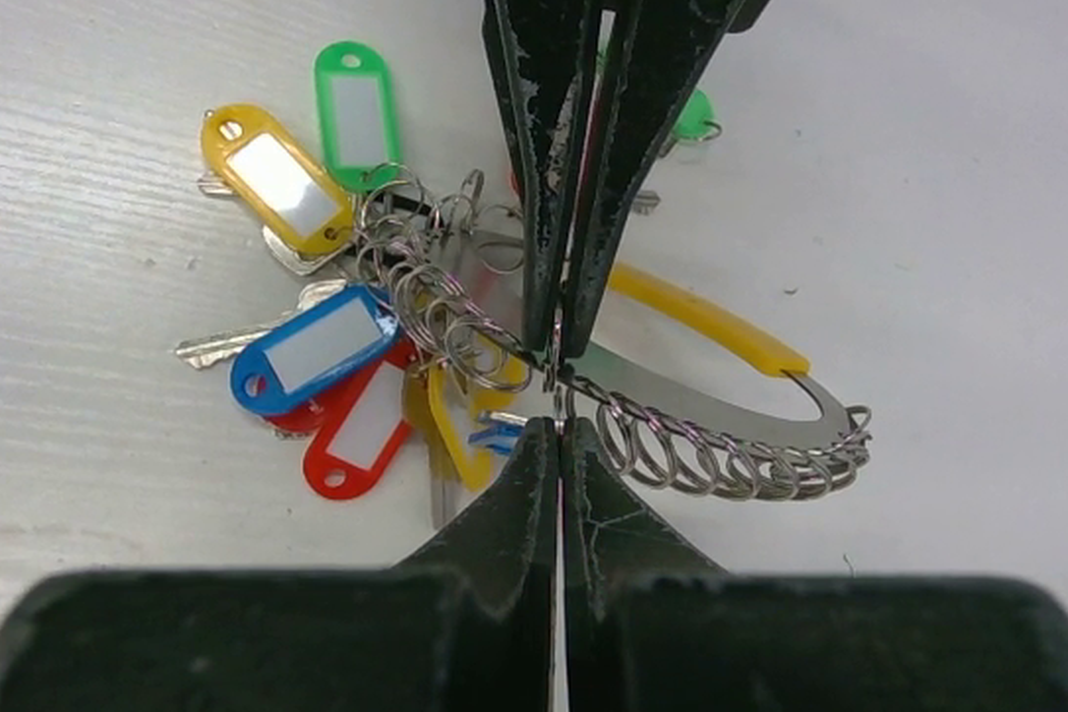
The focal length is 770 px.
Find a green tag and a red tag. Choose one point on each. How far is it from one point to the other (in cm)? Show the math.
Green tag: at (351, 75), depth ≈ 23.2 cm
Red tag: at (364, 429), depth ≈ 21.7 cm
Difference across the image ≈ 10.6 cm
Depth difference = 23.2 - 21.7 = 1.5 cm
Straight-line distance = √(difference across the image² + depth difference²) = √(10.6² + 1.5²) = 10.7 cm
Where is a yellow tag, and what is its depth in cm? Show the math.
Position in the image: (250, 150)
Edge pixels: (212, 112), (341, 244)
Apparent span = √((341 - 212)² + (244 - 112)²) = 185 px
True span ≈ 5.0 cm
Distance from the camera = focal length · true span / apparent span = 770 · 5.0 / 185 = 20.8 cm
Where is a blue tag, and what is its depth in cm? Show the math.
Position in the image: (339, 337)
Edge pixels: (291, 319), (330, 385)
Apparent span = √((330 - 291)² + (385 - 319)²) = 77 px
True span ≈ 2.1 cm
Distance from the camera = focal length · true span / apparent span = 770 · 2.1 / 77 = 21.0 cm
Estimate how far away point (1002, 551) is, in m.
0.316
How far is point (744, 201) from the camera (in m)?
0.285
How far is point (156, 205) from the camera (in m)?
0.207
